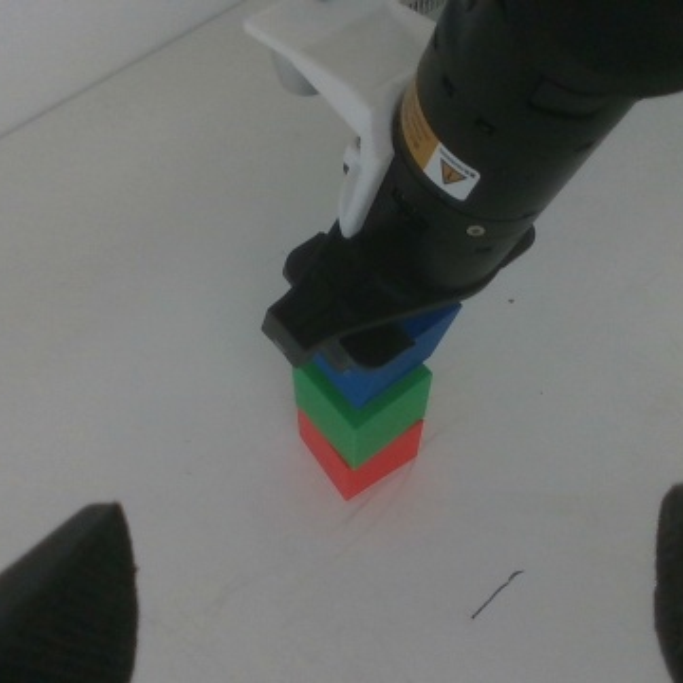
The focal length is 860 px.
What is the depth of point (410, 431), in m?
0.46
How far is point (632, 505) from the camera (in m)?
0.49
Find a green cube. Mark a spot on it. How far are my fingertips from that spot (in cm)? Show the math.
Where the fingertips would meet: at (401, 565), depth ~ 11.9 cm
Green cube: at (359, 429), depth ~ 40.6 cm
Ahead = object depth - fingertip depth = 40.6 - 11.9 = 28.7 cm
Right of the fingertips ~ -1.0 cm
Down from the fingertips ~ 1.0 cm
Total distance = sqrt(ahead**2 + right**2 + down**2) = sqrt(28.7**2 + (-1.0)**2 + 1.0**2) = 28.7 cm
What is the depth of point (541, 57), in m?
0.20
